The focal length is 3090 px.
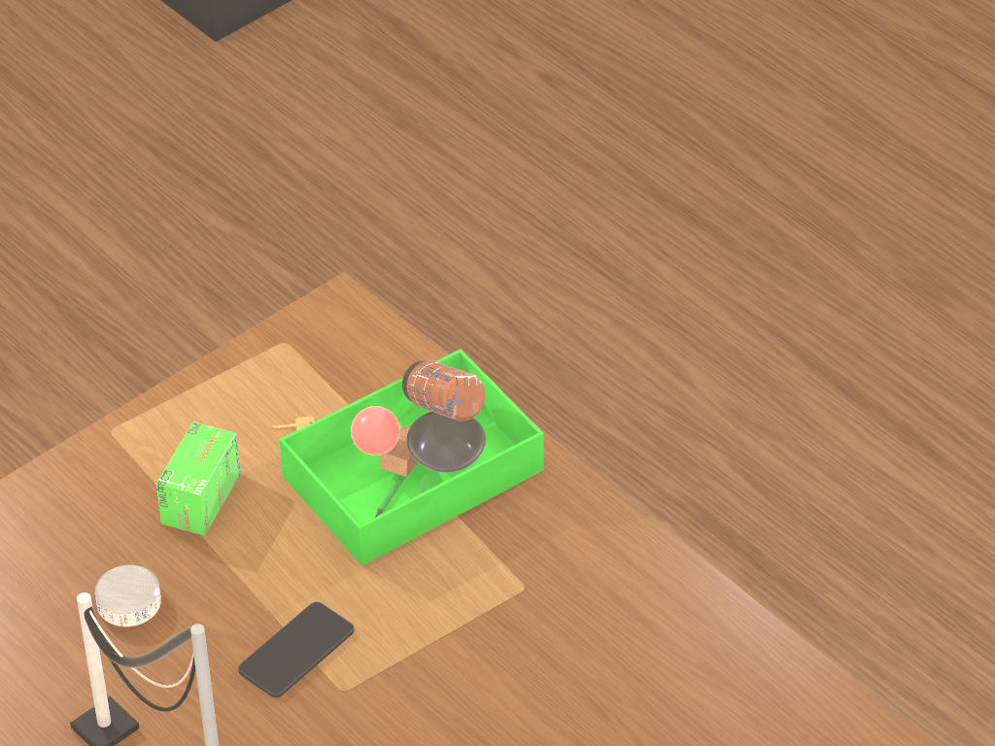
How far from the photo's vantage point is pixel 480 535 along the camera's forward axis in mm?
4189

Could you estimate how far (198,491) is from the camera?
4.14 meters

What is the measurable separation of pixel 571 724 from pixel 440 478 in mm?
438

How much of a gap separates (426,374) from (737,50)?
189.0 cm

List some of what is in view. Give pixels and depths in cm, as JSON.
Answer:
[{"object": "jar", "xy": [444, 389], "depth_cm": 417.1}, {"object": "pen", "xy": [390, 495], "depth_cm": 422.7}]

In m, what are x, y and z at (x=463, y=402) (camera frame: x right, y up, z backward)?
(-0.045, -0.040, -4.183)

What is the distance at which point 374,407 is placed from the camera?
4.21 meters

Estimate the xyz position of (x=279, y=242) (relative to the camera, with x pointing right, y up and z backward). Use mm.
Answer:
(-392, 235, -5557)

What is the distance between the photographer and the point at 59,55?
19.460 ft

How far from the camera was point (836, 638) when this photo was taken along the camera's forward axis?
16.072 ft

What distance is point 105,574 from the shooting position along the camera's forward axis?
161.50 inches

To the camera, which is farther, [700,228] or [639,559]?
[700,228]

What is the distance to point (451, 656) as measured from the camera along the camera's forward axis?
13.264 ft

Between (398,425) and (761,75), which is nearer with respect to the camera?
(398,425)

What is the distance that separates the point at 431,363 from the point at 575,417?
102.4 centimetres

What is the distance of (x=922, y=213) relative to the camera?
5.59 m

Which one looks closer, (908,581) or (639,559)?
(639,559)

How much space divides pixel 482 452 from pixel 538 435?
11.2 centimetres
